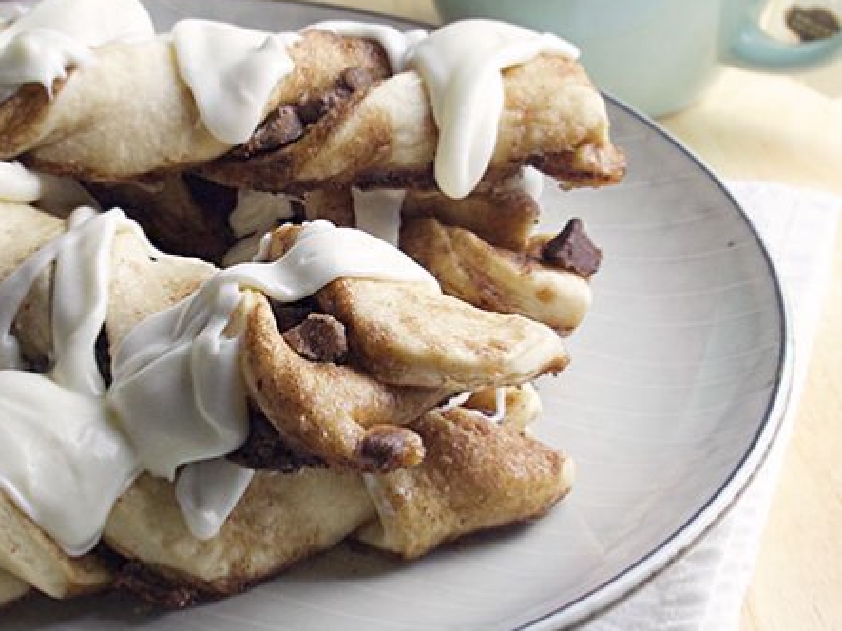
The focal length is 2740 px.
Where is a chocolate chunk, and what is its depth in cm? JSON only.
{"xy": [268, 449], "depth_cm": 47.9}
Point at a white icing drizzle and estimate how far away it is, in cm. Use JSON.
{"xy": [151, 400], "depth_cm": 48.0}
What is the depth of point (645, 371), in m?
0.563
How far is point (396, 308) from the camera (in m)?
0.483
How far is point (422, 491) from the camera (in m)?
0.493
